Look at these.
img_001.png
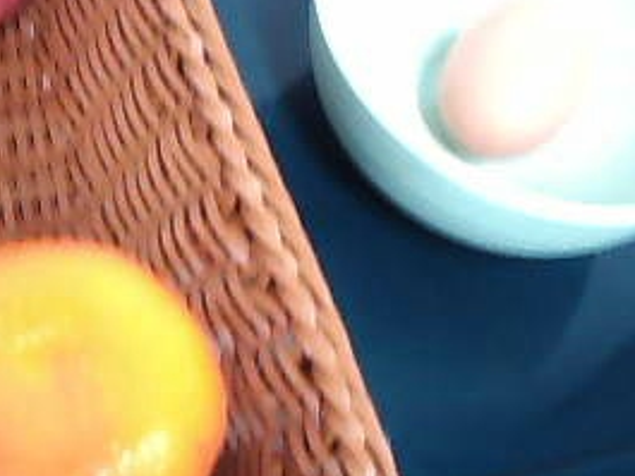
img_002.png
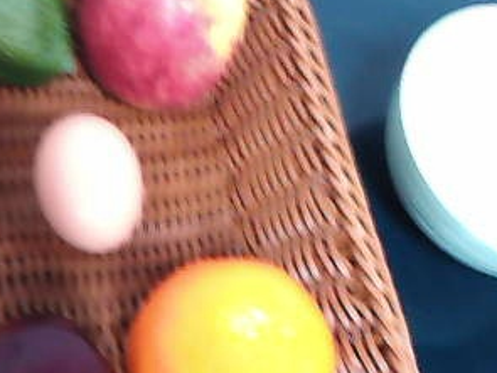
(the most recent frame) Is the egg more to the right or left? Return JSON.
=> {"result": "left"}
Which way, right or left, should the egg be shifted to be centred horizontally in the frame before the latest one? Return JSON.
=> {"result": "left"}
